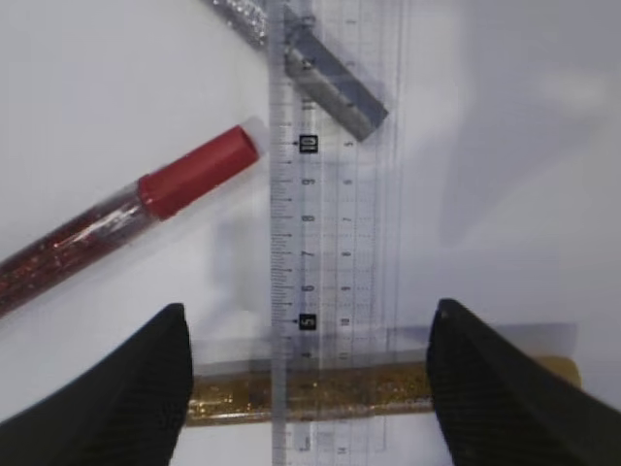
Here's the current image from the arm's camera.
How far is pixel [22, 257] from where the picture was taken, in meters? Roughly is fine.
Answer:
0.14 meters
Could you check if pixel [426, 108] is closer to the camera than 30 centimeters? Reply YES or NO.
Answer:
YES
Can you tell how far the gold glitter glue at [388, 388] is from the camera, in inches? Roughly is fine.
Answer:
6 inches
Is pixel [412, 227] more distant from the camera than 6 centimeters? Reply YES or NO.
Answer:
YES
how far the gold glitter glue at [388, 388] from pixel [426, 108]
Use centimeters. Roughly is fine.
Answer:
8 centimeters
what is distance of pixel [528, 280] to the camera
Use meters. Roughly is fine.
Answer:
0.15 meters
